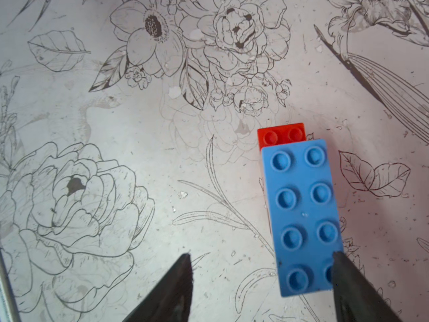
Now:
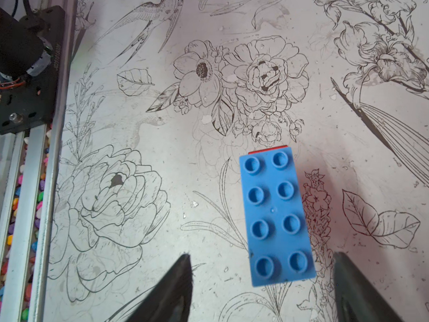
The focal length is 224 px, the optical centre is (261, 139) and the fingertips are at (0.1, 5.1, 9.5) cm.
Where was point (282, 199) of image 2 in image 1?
[317, 204]
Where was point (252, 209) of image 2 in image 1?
[282, 215]
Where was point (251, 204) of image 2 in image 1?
[281, 210]
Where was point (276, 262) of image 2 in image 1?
[309, 273]
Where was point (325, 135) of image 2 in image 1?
[315, 95]
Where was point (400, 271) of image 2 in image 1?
[396, 216]
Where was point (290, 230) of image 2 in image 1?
[326, 239]
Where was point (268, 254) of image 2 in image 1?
[300, 264]
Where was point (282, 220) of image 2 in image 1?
[317, 229]
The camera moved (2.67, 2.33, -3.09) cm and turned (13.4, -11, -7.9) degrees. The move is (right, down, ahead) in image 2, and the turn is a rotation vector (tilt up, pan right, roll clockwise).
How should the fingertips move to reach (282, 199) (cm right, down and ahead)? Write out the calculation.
Same point in image 1: (317, 204)
Lens distortion: small
With the camera's turn undone = (317, 204) rotated by (-13.4, 11, 7.9) degrees = (360, 286)
Parallax in y = 286 − 199 = 87 px
Pixels from centre = 286 − 139 = 147 px
Depth = (focal length × move down − pixels from centre × move ahead) / parallax = (224 × 2.33 − 147 × (-3.09)) / 87 = (521.92 − (-454.23)) / 87 = 976.15 / 87 = 11.2 cm
Right of the camera ≈ 1.0 cm
Down from the camera ≈ 2.8 cm
From the fingertips = (right, down, depth) − fingertips = (1.0, 2.8, 11.2) − (0.1, 5.1, 9.5) = (0.9, -2.3, 1.7) cm
Between the fingers? no
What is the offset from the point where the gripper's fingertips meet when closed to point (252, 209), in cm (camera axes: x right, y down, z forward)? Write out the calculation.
Same point in image 1: (282, 215)
Lens distortion: small
With the camera's turn undone = (282, 215) rotated by (-13.4, 11, 7.9) degrees = (316, 290)
Parallax in y = 290 − 209 = 81 px
Pixels from centre = 290 − 139 = 151 px
Depth = (focal length × move down − pixels from centre × move ahead) / parallax = (224 × 2.33 − 151 × (-3.09)) / 81 = (521.92 − (-466.59)) / 81 = 988.51 / 81 = 12.2 cm
Right of the camera ≈ -0.5 cm
Down from the camera ≈ 3.6 cm
From the fingertips = (right, down, depth) − fingertips = (-0.5, 3.6, 12.2) − (0.1, 5.1, 9.5) = (-0.6, -1.5, 2.7) cm
Between the fingers? no
